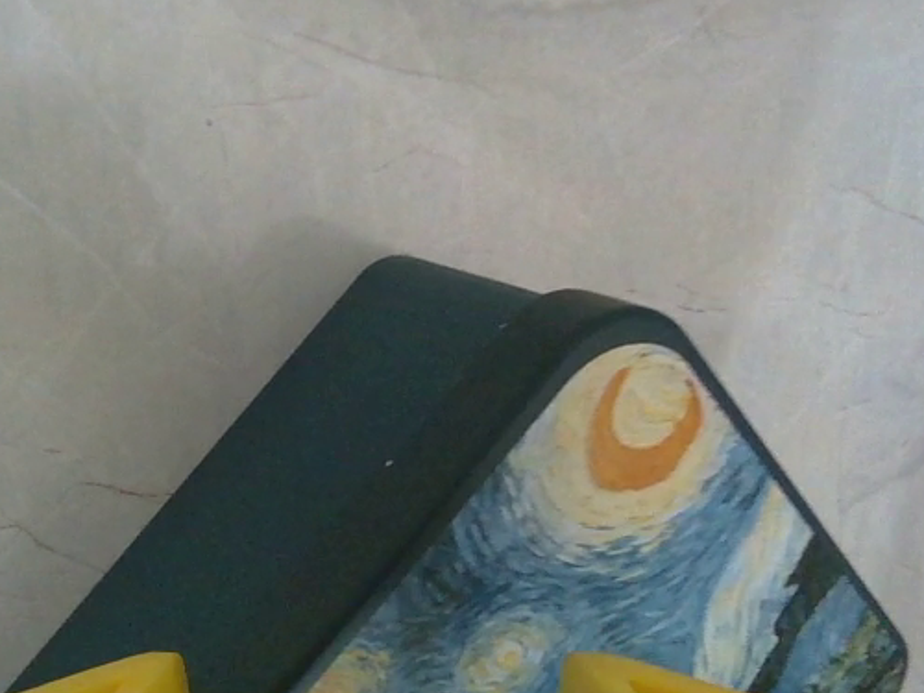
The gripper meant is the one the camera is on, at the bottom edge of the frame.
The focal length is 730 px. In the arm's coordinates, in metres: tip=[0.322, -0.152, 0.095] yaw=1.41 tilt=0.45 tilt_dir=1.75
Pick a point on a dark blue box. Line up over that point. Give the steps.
Dark blue box: pixel (527, 583)
Spot straight below the gripper: (368, 681)
Offset right in the image ≈ 0.024 m
Offset up in the image ≈ 0.010 m
Image right, in the arm's axes = (cos(yaw), sin(yaw)) = (cos(1.41), sin(1.41)) = (0.160, 0.987)
Image up, in the arm's axes = (-sin(yaw), cos(yaw)) = (-0.987, 0.160)
Move = offset right × image right + offset up × image up = 0.024 × (0.160, 0.987) + 0.010 × (-0.987, 0.160) = (-0.006, 0.025) m
Target = tip + move = (0.322, -0.152) + (-0.006, 0.025) = (0.316, -0.127) m
Length of the move = √((-0.006)² + 0.025²) = 0.026 m
Lined up before the move (within 0.02 m)? 0.026 ≥ 0.02, so no
